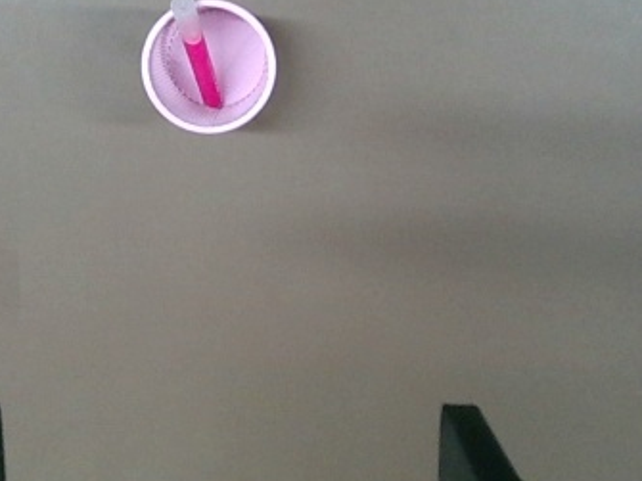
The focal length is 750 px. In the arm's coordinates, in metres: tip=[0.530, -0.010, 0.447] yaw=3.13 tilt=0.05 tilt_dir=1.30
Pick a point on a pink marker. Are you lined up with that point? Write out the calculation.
Pink marker: at (183, 6)
Spot straight below the gripper: (263, 170)
Gap right in the picture ≈ -0.047 m
Gap up in the picture ≈ 0.123 m
Picture right, in the arm's axes = (cos(yaw), sin(yaw)) = (cos(3.13), sin(3.13)) = (-1.000, 0.012)
Picture up, in the arm's axes = (-sin(yaw), cos(yaw)) = (-0.012, -1.000)
Move = gap right × picture right + gap up × picture up = -0.047 × (-1.000, 0.012) + 0.123 × (-0.012, -1.000) = (0.046, -0.124) m
Target = tip + move = (0.530, -0.010) + (0.046, -0.124) = (0.576, -0.134) m
Distance to move = √(0.046² + (-0.124)²) = 0.132 m
Lined up (within 0.02 m)? 0.132 ≥ 0.02, so no
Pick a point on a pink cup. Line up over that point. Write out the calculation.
Pink cup: at (238, 45)
Spot straight below the gripper: (263, 170)
Gap right in the picture ≈ -0.017 m
Gap up in the picture ≈ 0.101 m
Picture right, in the arm's axes = (cos(yaw), sin(yaw)) = (cos(3.13), sin(3.13)) = (-1.000, 0.012)
Picture up, in the arm's axes = (-sin(yaw), cos(yaw)) = (-0.012, -1.000)
Move = gap right × picture right + gap up × picture up = -0.017 × (-1.000, 0.012) + 0.101 × (-0.012, -1.000) = (0.016, -0.101) m
Target = tip + move = (0.530, -0.010) + (0.016, -0.101) = (0.546, -0.111) m
Distance to move = √(0.016² + (-0.101)²) = 0.102 m
Lined up to begin with (within 0.02 m)? 0.102 ≥ 0.02, so no
